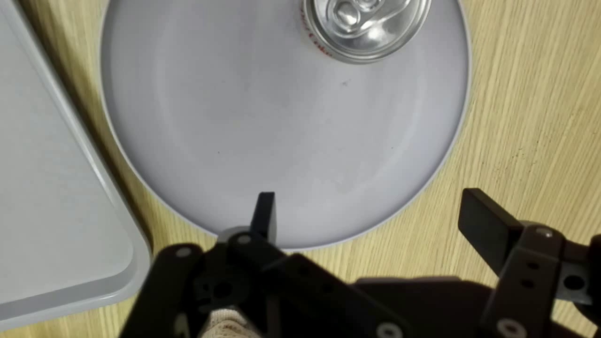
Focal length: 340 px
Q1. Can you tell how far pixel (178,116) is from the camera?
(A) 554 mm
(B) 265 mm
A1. B

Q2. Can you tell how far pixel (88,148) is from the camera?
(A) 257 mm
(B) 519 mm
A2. A

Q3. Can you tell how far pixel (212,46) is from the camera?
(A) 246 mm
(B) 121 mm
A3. A

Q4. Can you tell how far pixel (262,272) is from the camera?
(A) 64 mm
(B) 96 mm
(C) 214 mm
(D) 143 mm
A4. B

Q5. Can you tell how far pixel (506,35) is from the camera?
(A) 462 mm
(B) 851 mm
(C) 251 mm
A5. C

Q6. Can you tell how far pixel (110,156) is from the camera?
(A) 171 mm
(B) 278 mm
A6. B

